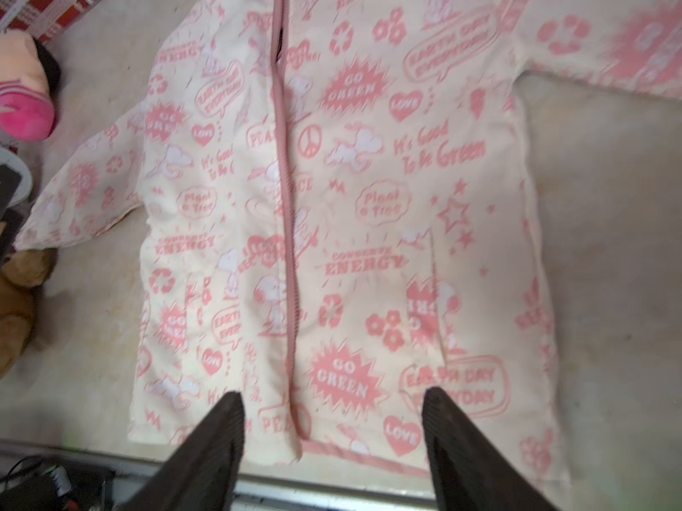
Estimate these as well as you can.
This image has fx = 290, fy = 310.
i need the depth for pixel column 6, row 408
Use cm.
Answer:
44.7 centimeters.
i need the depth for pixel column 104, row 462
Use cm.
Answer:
34.6 centimeters.
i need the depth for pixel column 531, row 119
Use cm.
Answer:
22.2 centimeters.
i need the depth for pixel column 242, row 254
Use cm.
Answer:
29.2 centimeters.
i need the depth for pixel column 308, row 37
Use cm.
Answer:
30.5 centimeters.
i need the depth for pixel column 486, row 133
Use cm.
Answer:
21.7 centimeters.
